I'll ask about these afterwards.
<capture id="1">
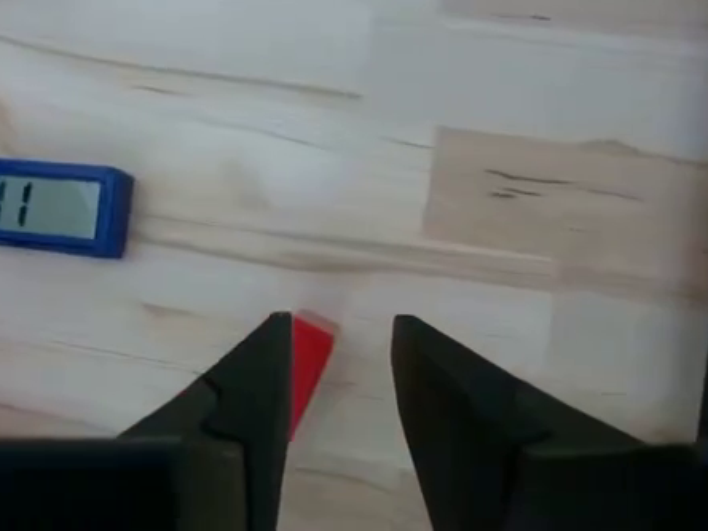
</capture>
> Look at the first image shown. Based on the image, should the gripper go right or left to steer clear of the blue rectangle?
right
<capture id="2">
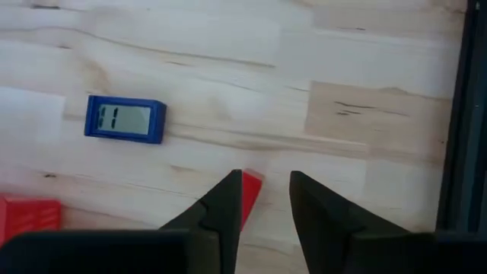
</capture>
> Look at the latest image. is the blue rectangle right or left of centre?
left
